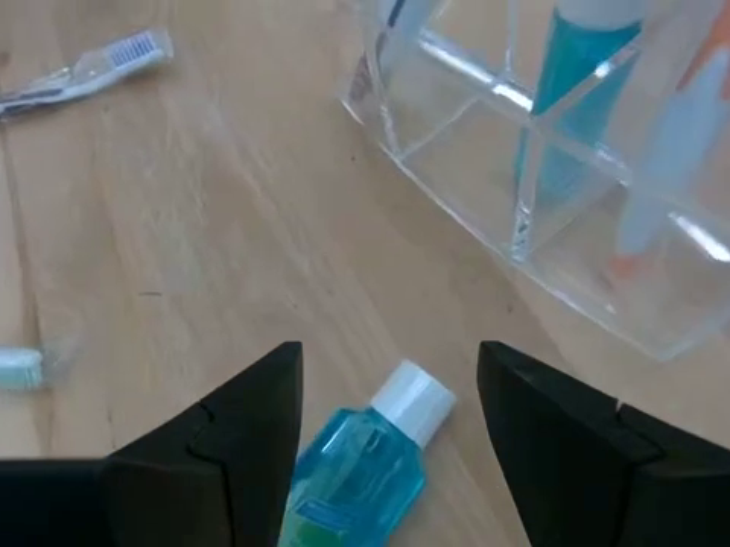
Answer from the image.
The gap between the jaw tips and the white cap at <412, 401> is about 2.0 in.
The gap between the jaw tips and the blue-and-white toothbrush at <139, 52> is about 9.8 in.
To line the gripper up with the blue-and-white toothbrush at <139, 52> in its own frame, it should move 4.9 in left and 3.0 in up.
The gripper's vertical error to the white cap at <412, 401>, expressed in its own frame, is 1.4 in down.
